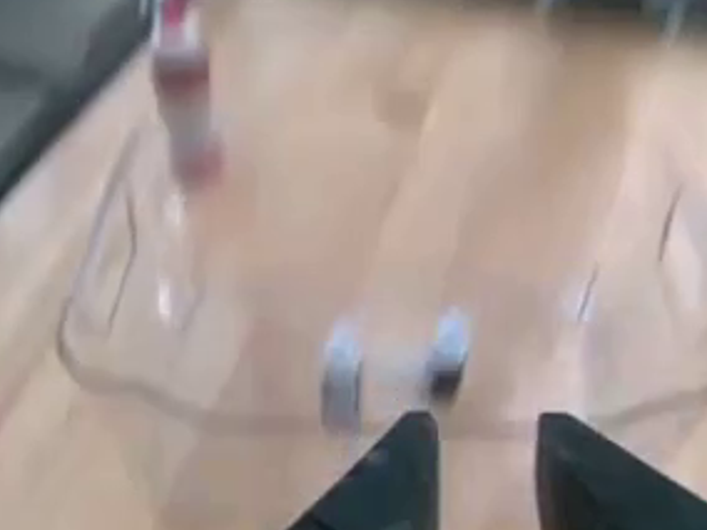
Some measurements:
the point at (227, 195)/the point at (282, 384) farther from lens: the point at (227, 195)
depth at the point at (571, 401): 0.391 m
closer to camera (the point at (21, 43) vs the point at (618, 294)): the point at (618, 294)
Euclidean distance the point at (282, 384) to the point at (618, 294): 0.196 m
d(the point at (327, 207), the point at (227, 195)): 0.063 m
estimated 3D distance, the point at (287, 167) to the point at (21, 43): 2.132 m
